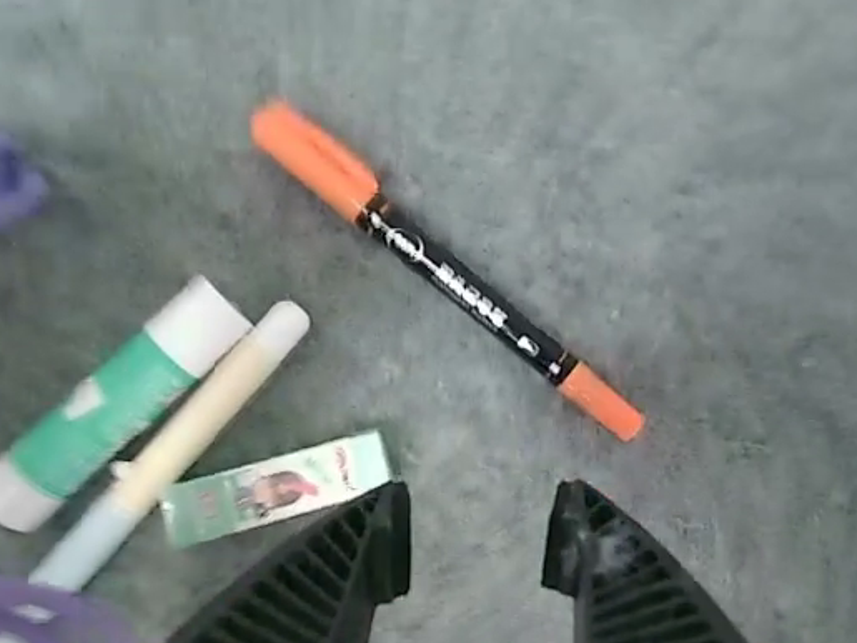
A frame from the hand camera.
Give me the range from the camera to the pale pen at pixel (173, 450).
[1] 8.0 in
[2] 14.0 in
[1] 8.0 in
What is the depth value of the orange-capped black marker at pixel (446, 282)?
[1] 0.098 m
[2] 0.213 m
[2] 0.213 m
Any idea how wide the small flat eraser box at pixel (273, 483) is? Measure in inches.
0.7 in
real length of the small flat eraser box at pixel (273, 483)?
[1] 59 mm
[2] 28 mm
[1] 59 mm
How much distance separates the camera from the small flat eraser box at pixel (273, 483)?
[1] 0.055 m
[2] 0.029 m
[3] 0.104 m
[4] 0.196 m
[4] 0.196 m
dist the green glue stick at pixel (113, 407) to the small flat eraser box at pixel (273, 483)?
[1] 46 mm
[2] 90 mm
[1] 46 mm
